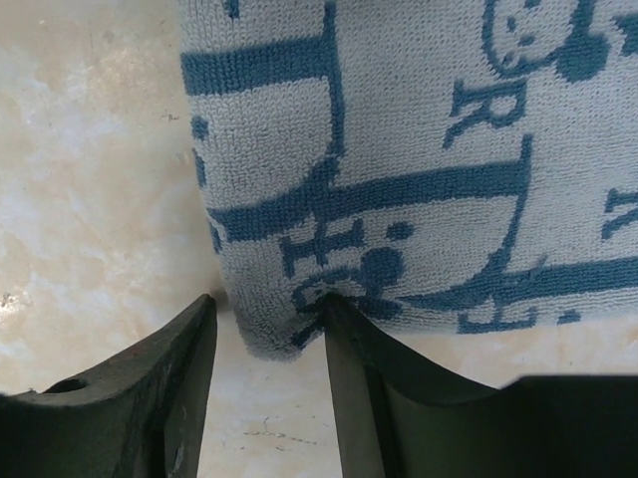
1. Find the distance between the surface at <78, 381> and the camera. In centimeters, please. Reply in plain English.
Maybe 7.2 cm.
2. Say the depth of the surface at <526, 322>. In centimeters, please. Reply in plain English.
It's about 14.8 cm away.
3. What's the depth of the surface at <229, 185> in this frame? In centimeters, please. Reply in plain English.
I'd say 11.6 cm.
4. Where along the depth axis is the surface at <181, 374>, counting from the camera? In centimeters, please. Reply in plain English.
Around 9.0 cm.
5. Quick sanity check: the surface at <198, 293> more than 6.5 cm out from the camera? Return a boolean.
True
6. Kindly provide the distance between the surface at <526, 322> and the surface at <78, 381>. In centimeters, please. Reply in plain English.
I get 13.4 cm.
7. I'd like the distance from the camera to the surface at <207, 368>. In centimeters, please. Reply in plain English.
The surface at <207, 368> sits about 12.3 cm away.
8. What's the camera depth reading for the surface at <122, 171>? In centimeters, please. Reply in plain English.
Around 12.4 cm.
